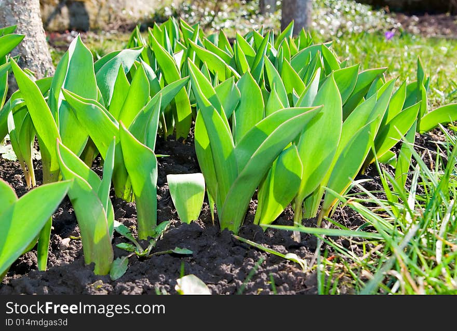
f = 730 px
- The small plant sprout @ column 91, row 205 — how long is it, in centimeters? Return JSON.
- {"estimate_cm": 12.0}
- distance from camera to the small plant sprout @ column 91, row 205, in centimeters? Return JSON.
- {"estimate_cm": 61.4}
